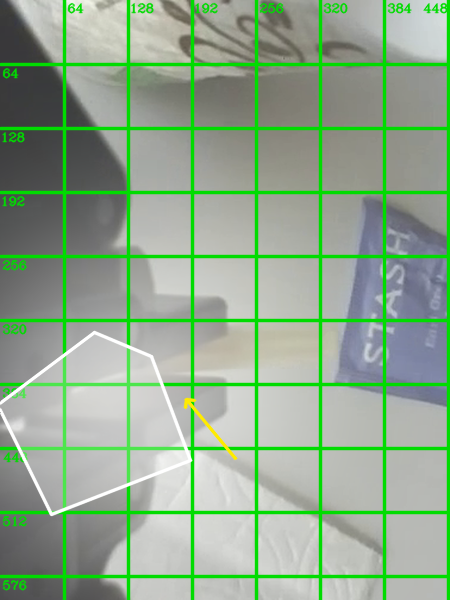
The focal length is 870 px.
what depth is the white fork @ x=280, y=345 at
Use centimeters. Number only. 17.8
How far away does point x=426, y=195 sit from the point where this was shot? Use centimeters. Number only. 31.8
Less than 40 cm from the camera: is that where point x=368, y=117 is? Yes
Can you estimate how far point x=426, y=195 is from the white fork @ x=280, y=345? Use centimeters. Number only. 16.2
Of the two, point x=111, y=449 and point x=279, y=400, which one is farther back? point x=279, y=400
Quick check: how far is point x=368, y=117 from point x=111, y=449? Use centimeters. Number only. 20.0
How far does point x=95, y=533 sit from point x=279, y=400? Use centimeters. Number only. 15.9
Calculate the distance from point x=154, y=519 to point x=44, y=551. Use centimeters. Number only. 15.3
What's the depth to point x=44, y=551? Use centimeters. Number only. 10.5
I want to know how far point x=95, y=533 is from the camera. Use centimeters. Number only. 12.4
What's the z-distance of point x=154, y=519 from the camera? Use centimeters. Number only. 25.4
